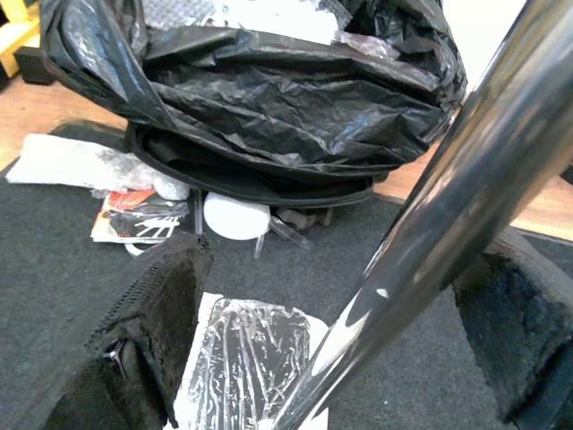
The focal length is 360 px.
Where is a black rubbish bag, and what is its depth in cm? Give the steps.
Position in the image: (260, 116)
Edge pixels: (253, 31), (253, 201)
Size in the image = 201 - 31 = 170 px
Real size ≈ 18.5 cm
Distance = focal length × real size / size in the image = 360 × 18.5 / 170 = 39.2 cm
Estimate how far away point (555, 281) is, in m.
0.068
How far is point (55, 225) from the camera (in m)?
0.457
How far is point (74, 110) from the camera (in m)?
0.645
